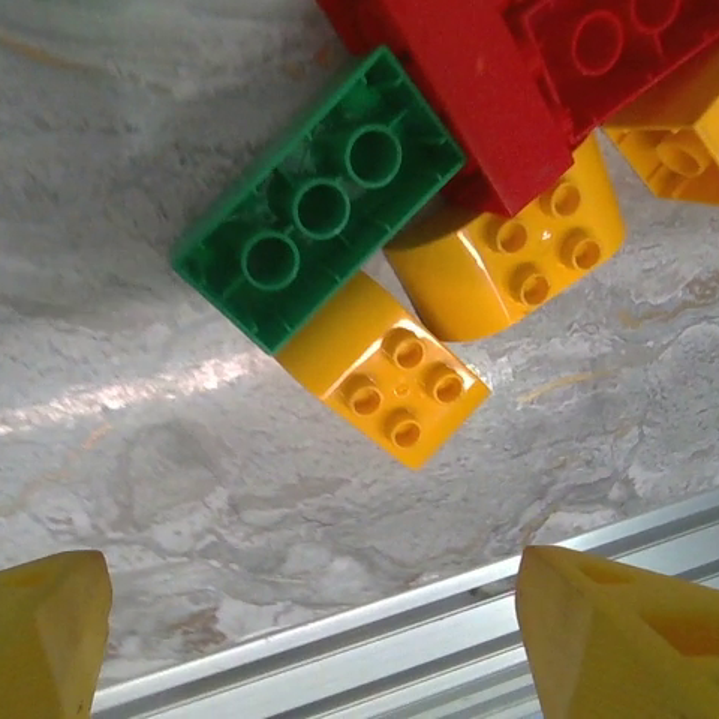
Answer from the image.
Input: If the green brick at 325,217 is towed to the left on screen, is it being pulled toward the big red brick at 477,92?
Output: no
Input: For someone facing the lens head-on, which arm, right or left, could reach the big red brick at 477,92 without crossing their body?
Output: left
